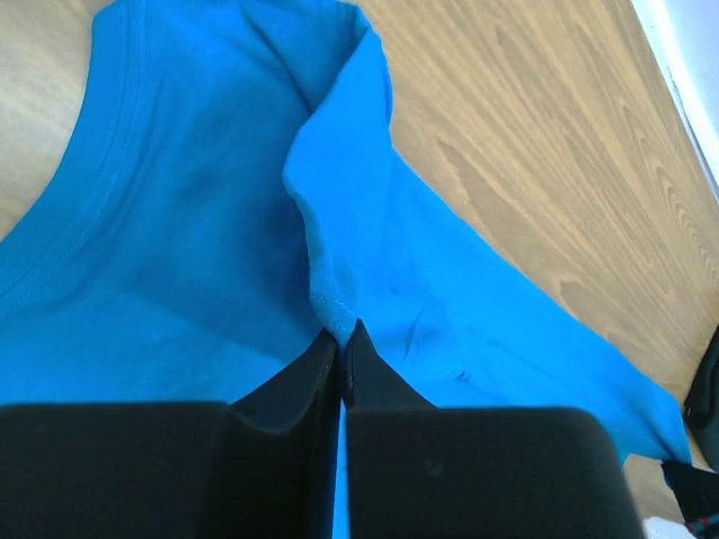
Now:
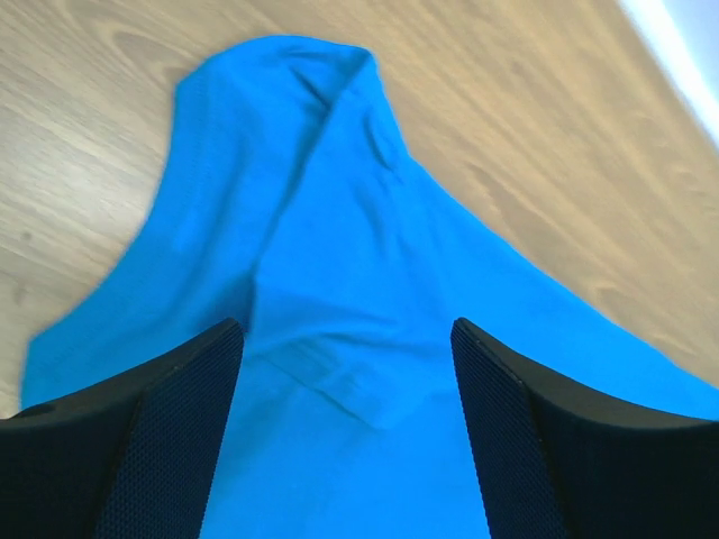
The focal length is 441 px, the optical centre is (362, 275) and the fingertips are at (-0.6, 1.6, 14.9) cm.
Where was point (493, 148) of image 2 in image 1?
[467, 125]
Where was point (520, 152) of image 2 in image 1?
[495, 131]
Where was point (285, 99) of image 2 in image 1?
[233, 47]
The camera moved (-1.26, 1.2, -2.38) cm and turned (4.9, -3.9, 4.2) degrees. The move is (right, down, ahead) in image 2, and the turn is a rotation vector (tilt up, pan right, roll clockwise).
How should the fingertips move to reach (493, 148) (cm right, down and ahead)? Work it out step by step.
Match in image 1: (467, 125)
Lens distortion: small
Corrected for the turn = (467, 125) rotated by (-4.9, 3.9, -4.2) degrees = (486, 155)
Disparity in x = 486 - 493 = -7 px, too small to triangulate
Depth ≈ 33.5 cm
Right of the camera = (x - centre x) · depth / focal length = (493 - 362) · 33.5 / 441 = 10.0 cm
Down from the camera = (y - centre y) · depth / focal length = (148 - 275) · 33.5 / 441 = -9.6 cm
Offset = (right, down, depth) - fingertips = (10.0, -9.6, 33.5) - (-0.6, 1.6, 14.9) = (10.6, -11.2, 18.6) cm
Would closing now pinch that exact spot? no
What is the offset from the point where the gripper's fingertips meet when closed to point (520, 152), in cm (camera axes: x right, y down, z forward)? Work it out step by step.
Match in image 1: (495, 131)
Lens distortion: small
Corrected for the turn = (495, 131) rotated by (-4.9, 3.9, -4.2) degrees = (515, 159)
Disparity in y = 159 - 152 = 7 px, too small to triangulate
Depth ≈ 34.9 cm
Right of the camera ≈ 12.6 cm
Down from the camera ≈ -9.9 cm
Offset = (right, down, depth) - fingertips = (12.6, -9.9, 34.9) - (-0.6, 1.6, 14.9) = (13.2, -11.5, 20.0) cm
Would closing now pinch that exact spot? no
